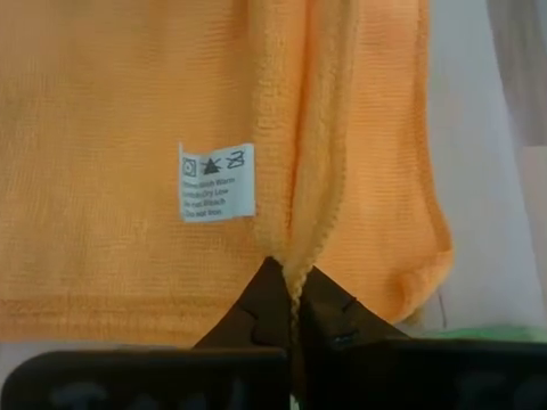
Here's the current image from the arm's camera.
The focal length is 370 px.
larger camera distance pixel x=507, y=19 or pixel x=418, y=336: Pixel x=507, y=19
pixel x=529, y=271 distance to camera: 0.166 metres
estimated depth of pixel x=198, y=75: 0.147 metres
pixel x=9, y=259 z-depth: 0.126 metres
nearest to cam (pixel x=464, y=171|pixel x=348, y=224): Pixel x=348, y=224
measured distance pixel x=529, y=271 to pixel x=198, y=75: 0.162 metres
